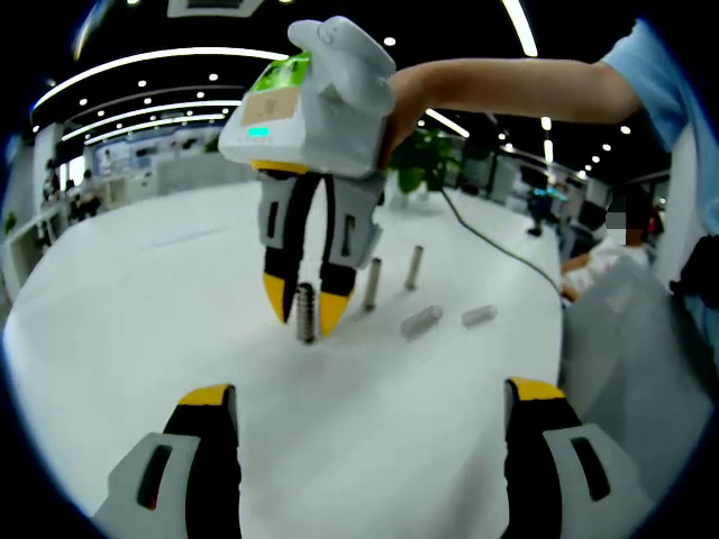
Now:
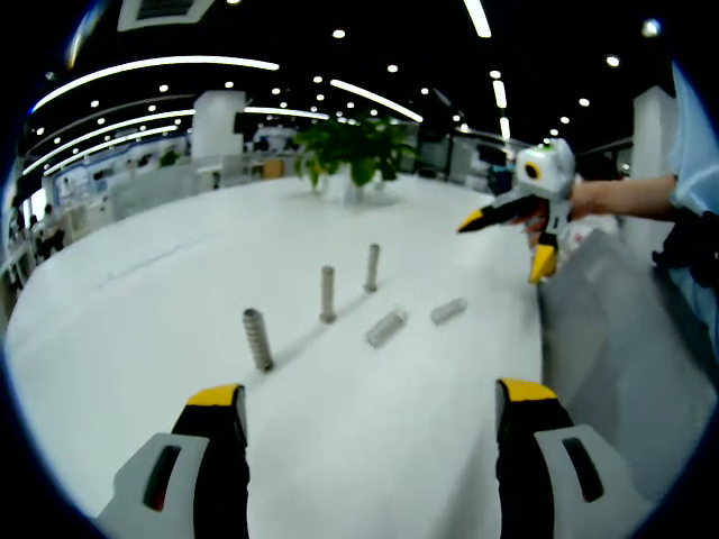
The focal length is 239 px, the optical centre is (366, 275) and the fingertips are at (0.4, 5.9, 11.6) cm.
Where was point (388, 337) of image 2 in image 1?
[421, 332]
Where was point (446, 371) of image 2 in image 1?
[471, 370]
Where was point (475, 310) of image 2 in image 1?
[504, 318]
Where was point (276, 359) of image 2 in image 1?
[318, 335]
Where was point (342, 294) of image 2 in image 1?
[383, 287]
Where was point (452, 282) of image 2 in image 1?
[485, 290]
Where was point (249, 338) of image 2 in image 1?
[300, 309]
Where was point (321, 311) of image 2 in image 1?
[364, 299]
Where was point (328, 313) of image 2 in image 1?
[369, 302]
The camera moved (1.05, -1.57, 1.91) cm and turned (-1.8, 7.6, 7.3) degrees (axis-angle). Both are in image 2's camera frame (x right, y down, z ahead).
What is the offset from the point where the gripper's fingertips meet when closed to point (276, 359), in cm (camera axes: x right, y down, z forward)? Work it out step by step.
Match in image 1: (318, 335)
Lens distortion: too large to triangulate
Depth ≈ 18.5 cm
Right of the camera ≈ -7.6 cm
Down from the camera ≈ 7.2 cm
Offset = (right, down, depth) − fingertips = (-7.6, 7.2, 18.5) − (0.4, 5.9, 11.6) = (-8.0, 1.3, 6.9) cm
Is that point where the fingertips would close? no
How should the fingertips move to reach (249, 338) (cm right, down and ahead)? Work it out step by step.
Match in image 1: (300, 309)
Lens distortion: too large to triangulate
Depth ≈ 15.3 cm
Right of the camera ≈ -8.4 cm
Down from the camera ≈ 4.6 cm
Offset = (right, down, depth) − fingertips = (-8.4, 4.6, 15.3) − (0.4, 5.9, 11.6) = (-8.8, -1.3, 3.7) cm
Is that point where the fingertips would close? no
